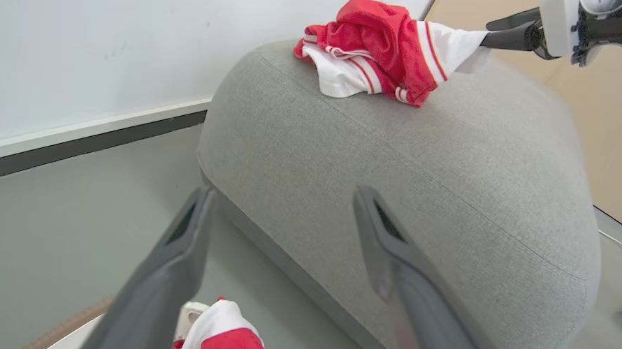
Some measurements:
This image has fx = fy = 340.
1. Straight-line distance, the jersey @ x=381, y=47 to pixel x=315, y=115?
approx 0.115 metres
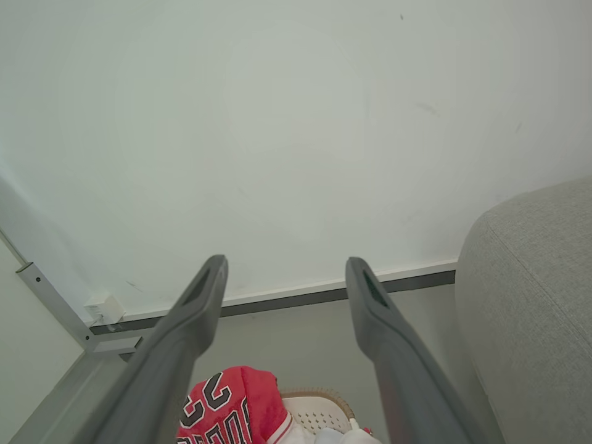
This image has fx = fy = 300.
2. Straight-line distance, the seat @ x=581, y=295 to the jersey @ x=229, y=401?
approx 0.458 metres
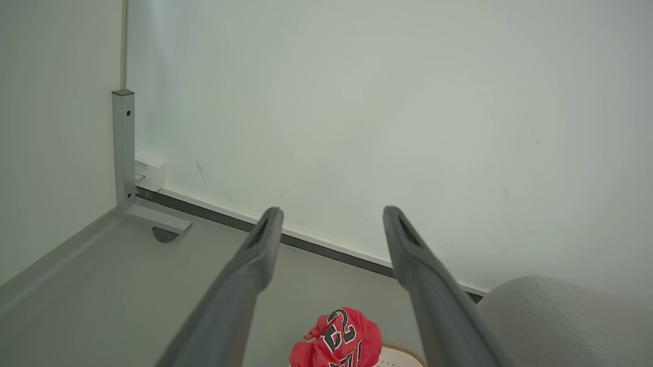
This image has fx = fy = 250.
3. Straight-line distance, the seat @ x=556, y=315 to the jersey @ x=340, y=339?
approx 0.462 metres
